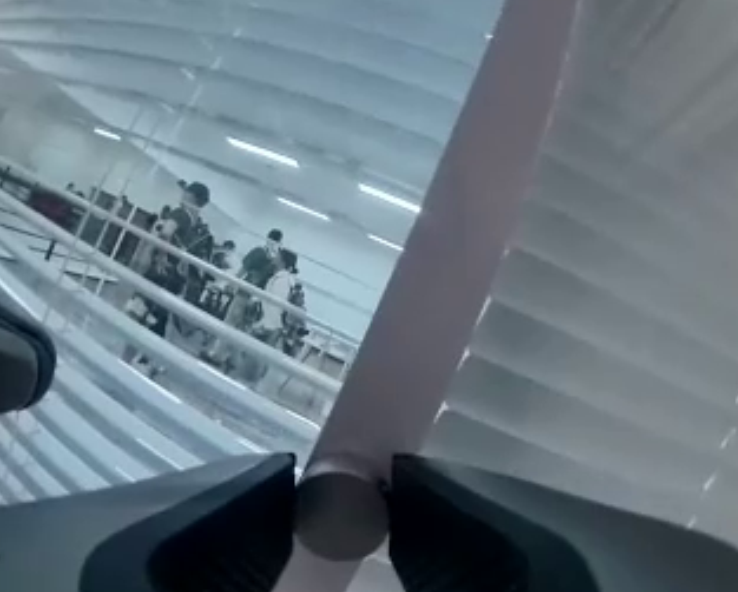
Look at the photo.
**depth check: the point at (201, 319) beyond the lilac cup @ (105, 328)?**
not in this picture

**Give the pixel coordinates of the pale round tilt wand.**
(458, 204)

**Need depth of the point at (439, 586) from the camera. Answer in mm. Just the number.**
81

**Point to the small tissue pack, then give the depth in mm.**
not in view

